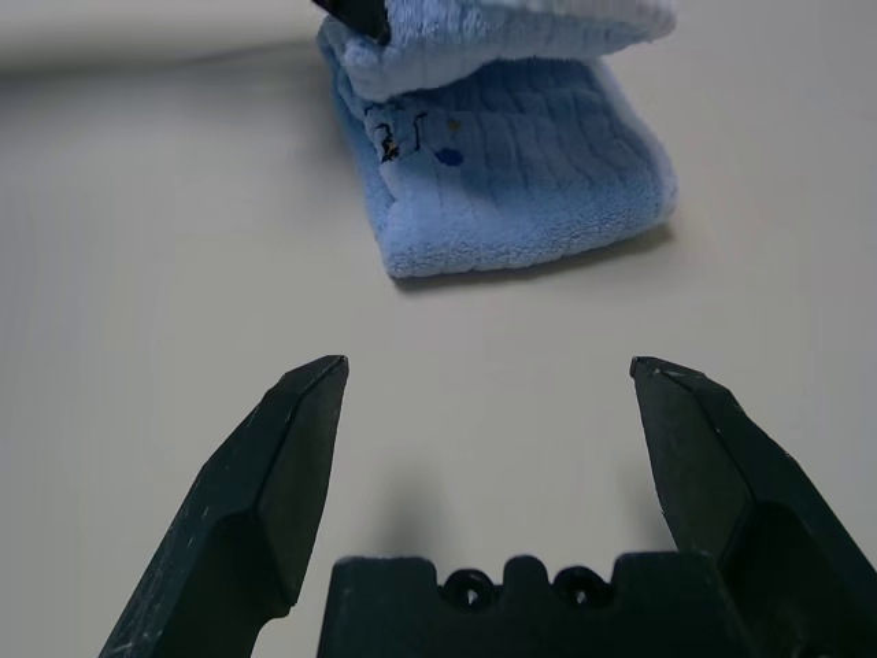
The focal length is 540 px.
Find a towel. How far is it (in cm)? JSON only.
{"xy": [503, 154], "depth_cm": 22.0}
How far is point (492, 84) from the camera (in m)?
0.243
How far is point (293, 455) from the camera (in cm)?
9.0
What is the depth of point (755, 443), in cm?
8.4
